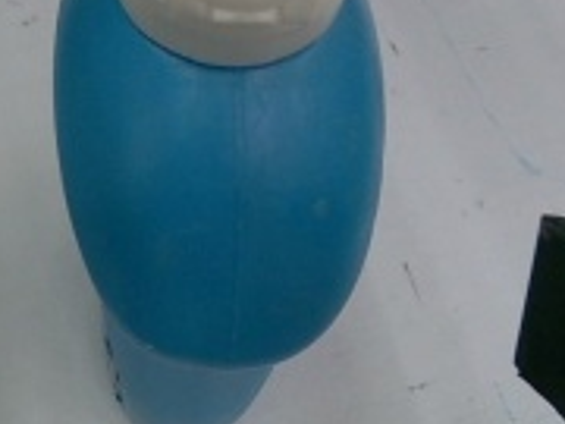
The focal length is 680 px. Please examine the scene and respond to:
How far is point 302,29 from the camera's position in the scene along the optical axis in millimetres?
86

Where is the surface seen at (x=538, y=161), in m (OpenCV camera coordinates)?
(0.103, -0.021, 0.308)

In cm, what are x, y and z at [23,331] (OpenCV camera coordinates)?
(-9.5, 4.4, 24.0)

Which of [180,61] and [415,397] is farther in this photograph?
[415,397]

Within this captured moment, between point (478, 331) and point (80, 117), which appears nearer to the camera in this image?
point (80, 117)

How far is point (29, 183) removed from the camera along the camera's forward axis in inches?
10.34

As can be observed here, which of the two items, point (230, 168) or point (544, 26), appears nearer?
point (230, 168)

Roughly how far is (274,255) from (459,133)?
22.4cm

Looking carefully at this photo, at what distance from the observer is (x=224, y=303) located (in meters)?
0.101

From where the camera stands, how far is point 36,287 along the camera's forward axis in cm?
24.7

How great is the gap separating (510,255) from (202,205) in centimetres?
21.8

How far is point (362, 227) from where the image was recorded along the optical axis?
0.352ft

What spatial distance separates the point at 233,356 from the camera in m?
0.107

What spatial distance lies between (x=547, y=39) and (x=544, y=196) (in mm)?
80

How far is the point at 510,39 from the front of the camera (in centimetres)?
33.2

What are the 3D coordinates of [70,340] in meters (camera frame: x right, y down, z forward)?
(-0.078, 0.048, 0.242)

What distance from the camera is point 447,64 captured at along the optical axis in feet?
1.052

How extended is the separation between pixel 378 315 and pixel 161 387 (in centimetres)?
11.7

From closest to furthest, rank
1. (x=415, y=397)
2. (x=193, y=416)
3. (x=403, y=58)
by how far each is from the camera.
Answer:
(x=193, y=416)
(x=415, y=397)
(x=403, y=58)

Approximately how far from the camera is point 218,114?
9.1cm

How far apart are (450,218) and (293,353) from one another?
0.625 feet

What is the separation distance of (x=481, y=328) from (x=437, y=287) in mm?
21

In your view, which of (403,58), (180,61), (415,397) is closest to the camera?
(180,61)
